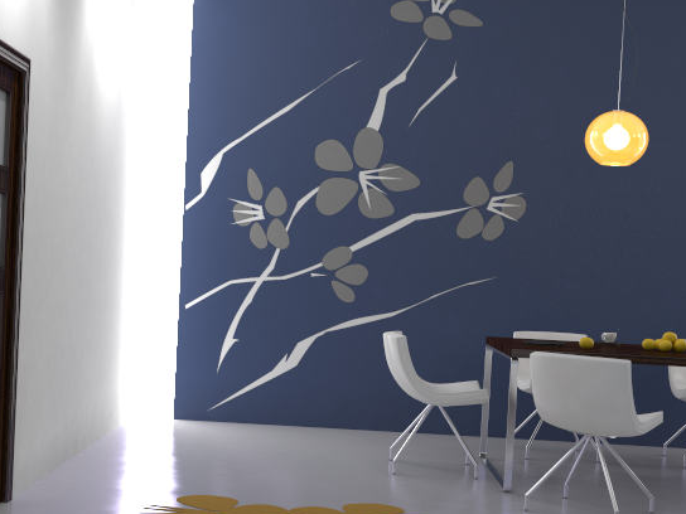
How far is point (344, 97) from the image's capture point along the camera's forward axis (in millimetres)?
8138

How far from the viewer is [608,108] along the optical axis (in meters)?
8.13

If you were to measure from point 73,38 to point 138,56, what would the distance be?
1.77 metres

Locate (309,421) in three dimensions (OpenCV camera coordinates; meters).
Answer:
(-0.24, 1.20, 8.11)

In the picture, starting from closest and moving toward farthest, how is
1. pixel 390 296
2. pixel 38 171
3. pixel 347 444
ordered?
pixel 38 171
pixel 347 444
pixel 390 296

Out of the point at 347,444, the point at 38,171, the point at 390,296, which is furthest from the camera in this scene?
the point at 390,296

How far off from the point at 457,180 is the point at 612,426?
3064mm

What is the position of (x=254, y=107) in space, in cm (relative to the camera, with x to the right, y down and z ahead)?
(-65, -108, 815)

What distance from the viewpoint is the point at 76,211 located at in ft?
20.3

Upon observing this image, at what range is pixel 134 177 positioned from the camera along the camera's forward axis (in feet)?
25.6

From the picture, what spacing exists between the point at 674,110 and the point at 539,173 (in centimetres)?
105

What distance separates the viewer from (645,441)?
26.6 feet

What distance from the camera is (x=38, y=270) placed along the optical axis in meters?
5.48

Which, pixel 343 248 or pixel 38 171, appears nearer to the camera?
pixel 38 171

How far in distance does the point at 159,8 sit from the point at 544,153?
3057mm

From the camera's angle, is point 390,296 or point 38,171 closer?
point 38,171

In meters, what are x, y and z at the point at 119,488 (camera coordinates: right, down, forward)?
(-1.13, 1.17, 5.56)

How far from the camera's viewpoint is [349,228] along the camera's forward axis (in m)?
8.13

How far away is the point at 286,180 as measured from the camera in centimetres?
814

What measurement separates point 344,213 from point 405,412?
1513mm

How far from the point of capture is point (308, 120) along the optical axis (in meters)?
8.14

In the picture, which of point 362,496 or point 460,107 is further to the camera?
point 460,107

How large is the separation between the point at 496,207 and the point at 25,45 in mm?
3990
